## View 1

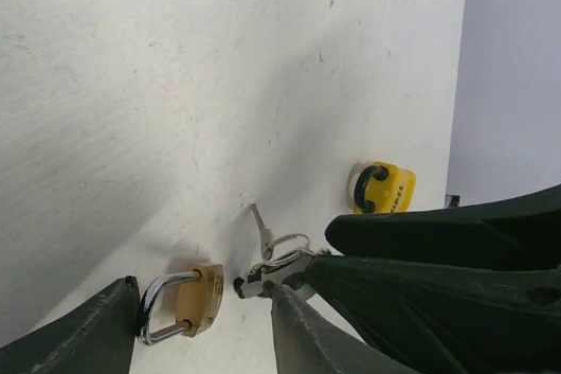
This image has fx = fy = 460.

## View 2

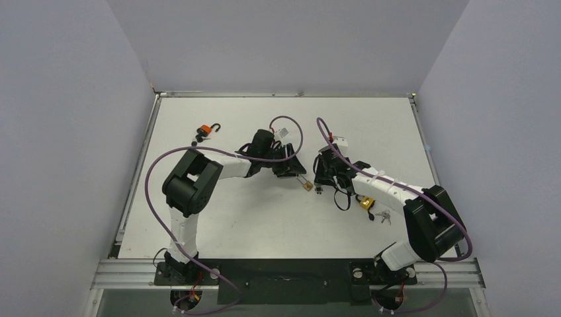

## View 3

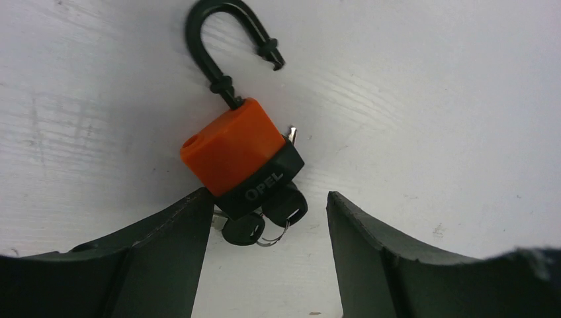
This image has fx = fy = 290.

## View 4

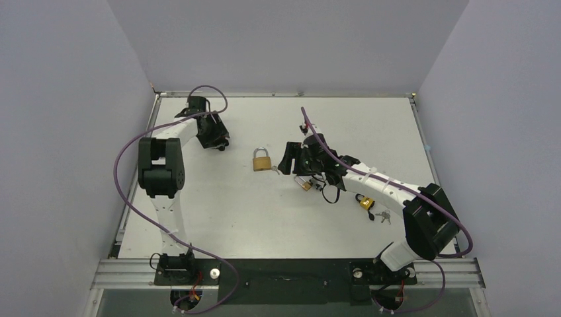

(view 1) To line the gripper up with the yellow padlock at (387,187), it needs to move 12.7 cm to the right.
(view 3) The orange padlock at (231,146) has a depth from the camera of 12.3 cm.
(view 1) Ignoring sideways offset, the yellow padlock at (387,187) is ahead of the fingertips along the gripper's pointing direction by 16.2 cm.
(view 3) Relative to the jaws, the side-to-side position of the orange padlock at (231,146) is 1.5 cm to the left.
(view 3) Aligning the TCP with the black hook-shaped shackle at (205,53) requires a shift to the left.
